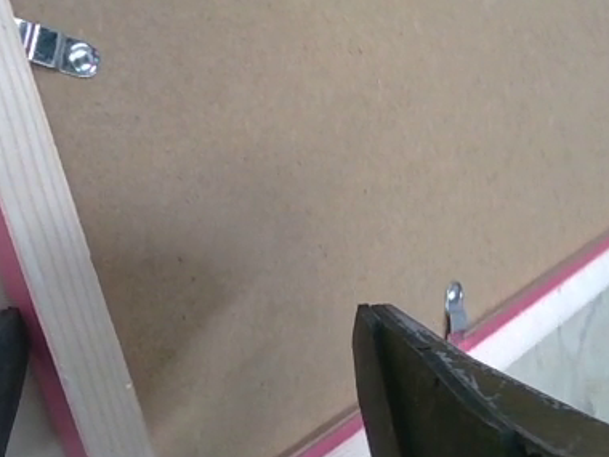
Measure how much further back the point at (351, 246) is relative to the point at (61, 34). Answer in a sentence.
The depth of the point at (351, 246) minus the depth of the point at (61, 34) comes out to 5.8 cm.
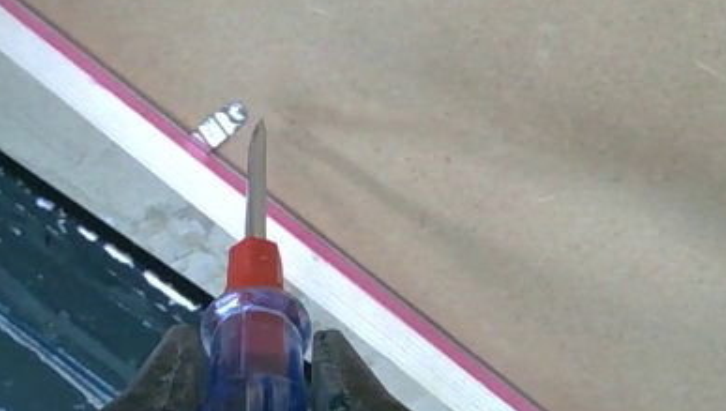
Measure how much further back the point at (23, 164) is relative to the point at (708, 303). Answer in a sentence.
The depth of the point at (23, 164) minus the depth of the point at (708, 303) comes out to 8.8 cm.
